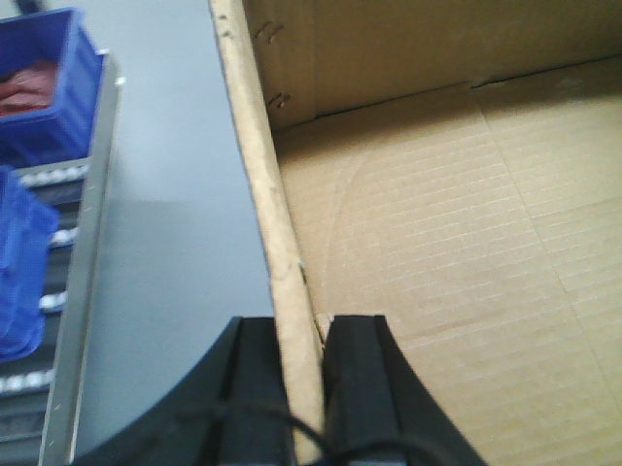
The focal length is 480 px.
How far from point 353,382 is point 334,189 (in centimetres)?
22.7

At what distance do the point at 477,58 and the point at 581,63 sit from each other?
0.091 m

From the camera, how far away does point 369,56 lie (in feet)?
0.932

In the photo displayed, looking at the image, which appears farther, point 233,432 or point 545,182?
point 545,182

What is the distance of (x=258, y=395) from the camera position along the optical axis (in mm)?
86

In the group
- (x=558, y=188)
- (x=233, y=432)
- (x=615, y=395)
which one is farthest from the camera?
(x=558, y=188)

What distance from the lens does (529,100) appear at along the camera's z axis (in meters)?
0.330

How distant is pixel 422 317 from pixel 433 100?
0.495 feet

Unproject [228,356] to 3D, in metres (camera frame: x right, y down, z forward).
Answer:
(-0.014, 0.028, 0.094)

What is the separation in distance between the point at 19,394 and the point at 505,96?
0.943 meters

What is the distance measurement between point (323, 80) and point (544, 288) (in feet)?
0.585

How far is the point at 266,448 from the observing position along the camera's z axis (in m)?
0.075

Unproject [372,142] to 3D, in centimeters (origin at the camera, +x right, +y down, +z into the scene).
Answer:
(4.8, -4.6, 31.9)

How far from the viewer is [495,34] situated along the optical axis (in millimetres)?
290

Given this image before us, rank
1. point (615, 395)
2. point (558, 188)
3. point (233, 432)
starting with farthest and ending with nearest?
point (558, 188) → point (615, 395) → point (233, 432)

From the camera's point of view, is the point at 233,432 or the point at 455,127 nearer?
the point at 233,432

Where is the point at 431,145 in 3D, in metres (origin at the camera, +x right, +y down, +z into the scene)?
(0.087, -0.044, 0.318)

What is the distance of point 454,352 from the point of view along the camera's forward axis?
26.6 centimetres

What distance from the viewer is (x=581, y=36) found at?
310mm

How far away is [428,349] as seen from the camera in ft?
0.879

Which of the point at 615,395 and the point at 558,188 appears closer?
the point at 615,395

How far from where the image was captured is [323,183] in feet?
1.017

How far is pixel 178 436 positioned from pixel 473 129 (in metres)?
0.297
